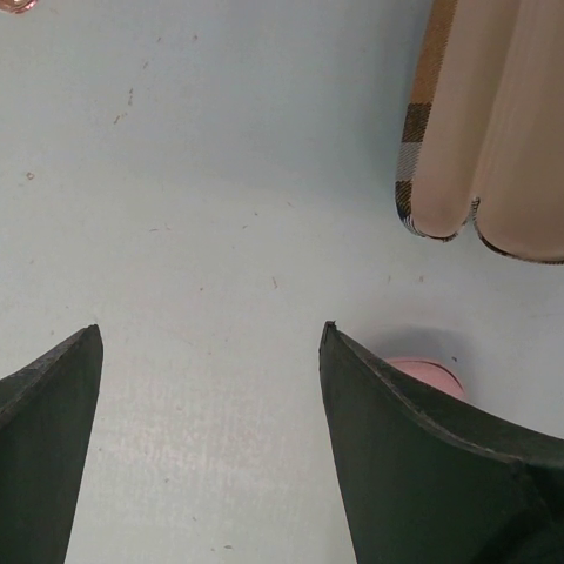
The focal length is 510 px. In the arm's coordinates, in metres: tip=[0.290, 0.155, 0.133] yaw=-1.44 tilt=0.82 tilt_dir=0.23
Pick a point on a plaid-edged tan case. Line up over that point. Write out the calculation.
Plaid-edged tan case: at (544, 76)
Spot straight below the gripper: (235, 295)
Error right in the picture ~ 0.144 m
Error up in the picture ~ 0.105 m
Picture right, in the arm's axes = (cos(yaw), sin(yaw)) = (cos(-1.44), sin(-1.44)) = (0.130, -0.991)
Picture up, in the arm's axes = (-sin(yaw), cos(yaw)) = (0.991, 0.130)
Move = error right * picture right + error up * picture up = 0.144 * (0.130, -0.991) + 0.105 * (0.991, 0.130) = (0.123, -0.129) m
Target = tip + move = (0.290, 0.155) + (0.123, -0.129) = (0.413, 0.026) m
Distance to move = sqrt(0.123**2 + (-0.129)**2) = 0.178 m
Lined up to begin with (within 0.02 m)? 0.178 >= 0.02, so no
